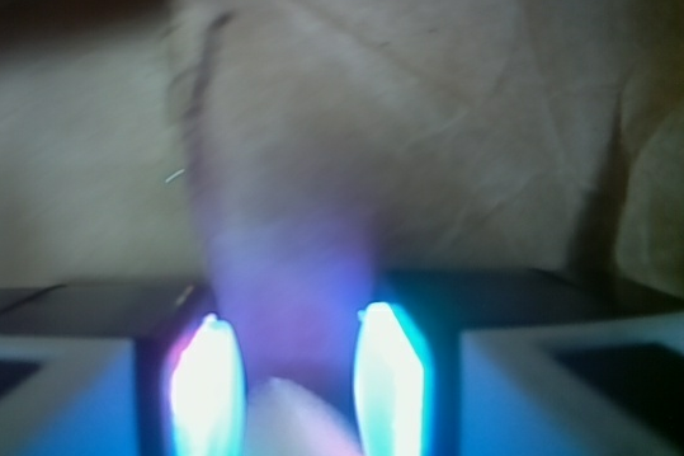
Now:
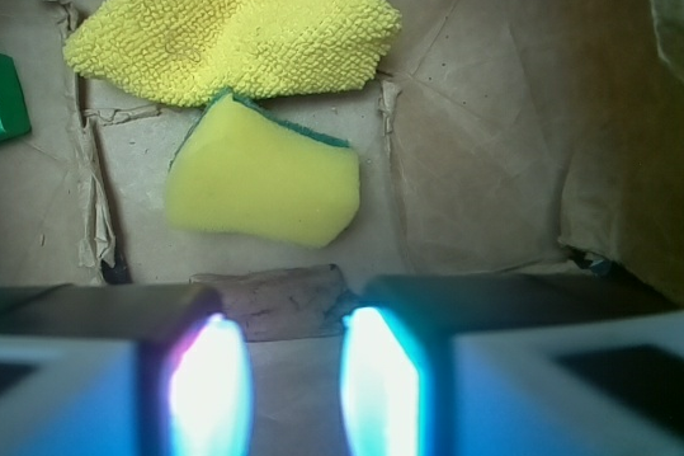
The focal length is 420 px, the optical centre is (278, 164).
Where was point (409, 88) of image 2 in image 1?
[252, 7]
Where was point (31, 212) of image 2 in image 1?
out of view
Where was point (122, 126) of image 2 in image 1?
out of view
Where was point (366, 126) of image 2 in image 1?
[159, 97]
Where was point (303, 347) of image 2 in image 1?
out of view
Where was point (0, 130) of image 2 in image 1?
out of view
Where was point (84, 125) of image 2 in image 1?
out of view
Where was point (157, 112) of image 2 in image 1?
out of view
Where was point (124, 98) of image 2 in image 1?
out of view
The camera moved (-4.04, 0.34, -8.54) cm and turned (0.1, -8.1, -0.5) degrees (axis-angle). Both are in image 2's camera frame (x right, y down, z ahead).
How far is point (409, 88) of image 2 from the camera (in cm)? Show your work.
Match in image 1: (252, 7)
Lens distortion: small
Corrected for the turn = (252, 7) rotated by (-0.1, 8.1, 0.5) degrees = (313, 8)
Shift in x = 313 - 409 = -96 px
Pixels from centre = 313 - 278 = 35 px
Depth = (focal length * move right - pixels from centre * move ahead) / shift = (420 * (-4.04) - 35 * (-8.54)) / (-96) = (-1696.8 - (-298.9)) / (-96) = -1397.9 / (-96) = 14.6 cm
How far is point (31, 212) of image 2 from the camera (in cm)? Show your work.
Match in image 1: out of view, so can't triangulate
Depth ≈ 15.5 cm
